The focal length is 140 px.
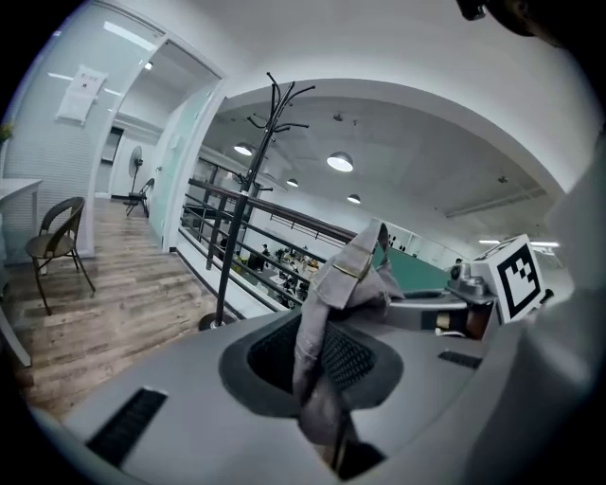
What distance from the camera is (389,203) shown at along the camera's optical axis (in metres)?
5.493

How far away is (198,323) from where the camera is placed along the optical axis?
0.833 metres

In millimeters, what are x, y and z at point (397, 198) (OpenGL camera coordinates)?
(3925, 1837, -5283)

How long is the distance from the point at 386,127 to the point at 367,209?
4.018 meters

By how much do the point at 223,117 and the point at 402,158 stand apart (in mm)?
5086

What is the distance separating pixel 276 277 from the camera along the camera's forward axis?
238.26 inches

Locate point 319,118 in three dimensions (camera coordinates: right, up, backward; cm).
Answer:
(35.5, 284.2, -268.9)

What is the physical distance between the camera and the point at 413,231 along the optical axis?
5.486 metres

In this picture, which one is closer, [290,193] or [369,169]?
[369,169]

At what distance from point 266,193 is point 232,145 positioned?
3.117m

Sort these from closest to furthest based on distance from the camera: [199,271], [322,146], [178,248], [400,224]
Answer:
[199,271] < [178,248] < [322,146] < [400,224]

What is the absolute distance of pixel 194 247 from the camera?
163.3cm

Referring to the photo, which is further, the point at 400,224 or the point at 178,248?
the point at 400,224

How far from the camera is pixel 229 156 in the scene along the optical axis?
4.128 m

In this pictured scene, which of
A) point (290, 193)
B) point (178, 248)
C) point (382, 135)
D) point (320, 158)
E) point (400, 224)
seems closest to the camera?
point (178, 248)

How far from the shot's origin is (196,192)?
434.8 cm

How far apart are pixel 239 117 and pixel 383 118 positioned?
12.179 ft

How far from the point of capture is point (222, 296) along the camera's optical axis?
32.07 inches

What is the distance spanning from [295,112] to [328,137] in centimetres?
110.2

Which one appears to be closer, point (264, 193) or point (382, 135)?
point (382, 135)

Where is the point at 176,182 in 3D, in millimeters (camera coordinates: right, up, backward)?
(-1478, 692, -1260)

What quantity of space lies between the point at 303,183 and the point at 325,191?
44.58 inches

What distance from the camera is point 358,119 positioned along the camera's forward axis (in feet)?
7.563
